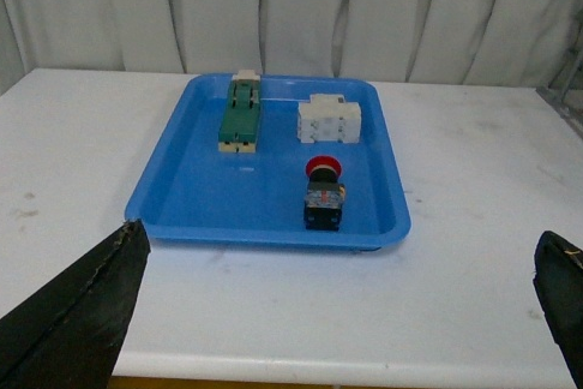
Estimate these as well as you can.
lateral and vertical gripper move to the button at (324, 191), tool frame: right 2cm; down 22cm
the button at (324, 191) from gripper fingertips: 36cm
